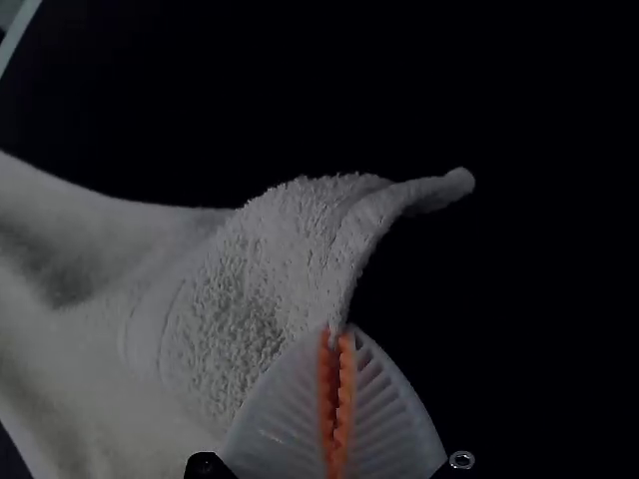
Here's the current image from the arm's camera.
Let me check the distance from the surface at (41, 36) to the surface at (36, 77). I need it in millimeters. approximately 96 millimetres
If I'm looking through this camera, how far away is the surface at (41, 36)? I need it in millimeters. approximately 525 millimetres
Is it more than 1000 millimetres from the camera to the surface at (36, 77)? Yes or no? no
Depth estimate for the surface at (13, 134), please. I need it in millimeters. approximately 459 millimetres
